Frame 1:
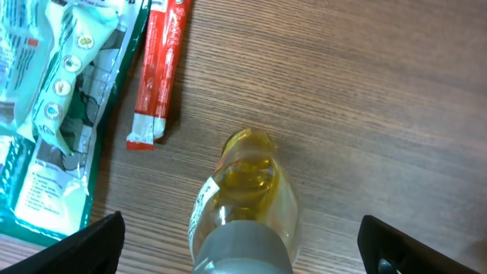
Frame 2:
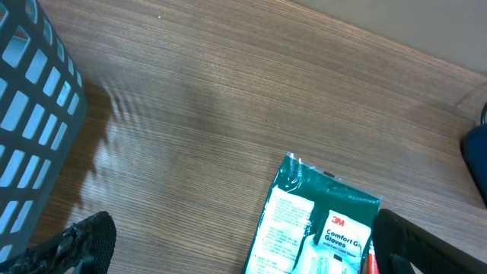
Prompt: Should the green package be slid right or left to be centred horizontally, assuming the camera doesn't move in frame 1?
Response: right

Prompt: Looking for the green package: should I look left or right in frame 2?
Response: right

